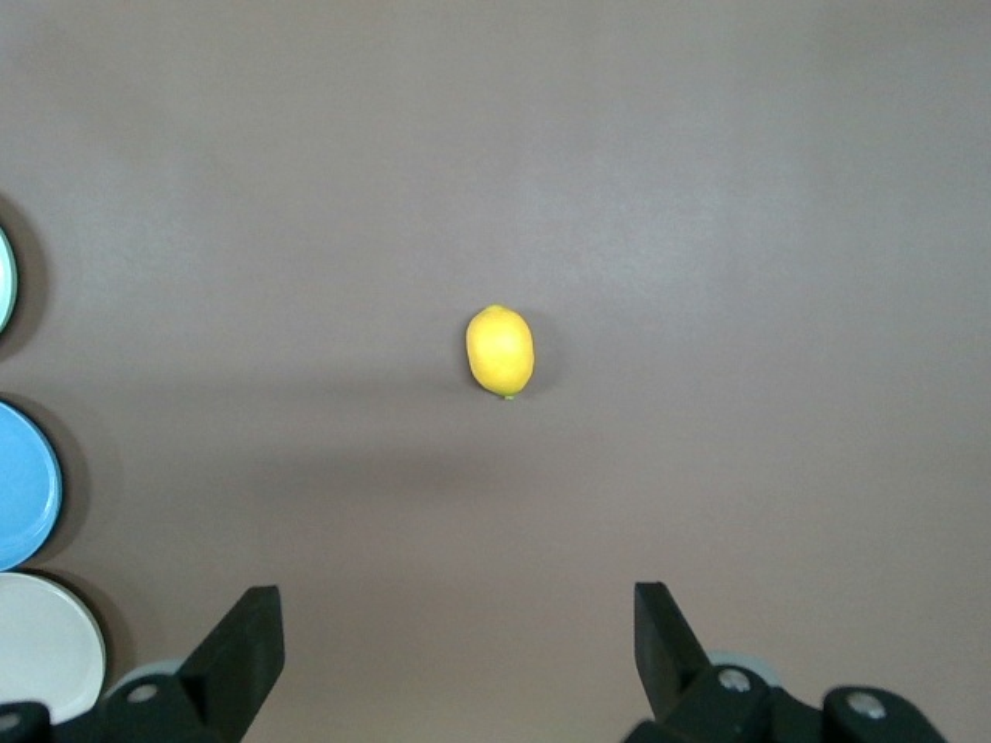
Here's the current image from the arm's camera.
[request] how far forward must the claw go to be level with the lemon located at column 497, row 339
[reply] Roughly 396 millimetres ahead of the tips.
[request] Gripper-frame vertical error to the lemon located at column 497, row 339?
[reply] It's 46 millimetres up in the gripper's frame.
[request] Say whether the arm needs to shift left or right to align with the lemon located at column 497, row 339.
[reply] Right.
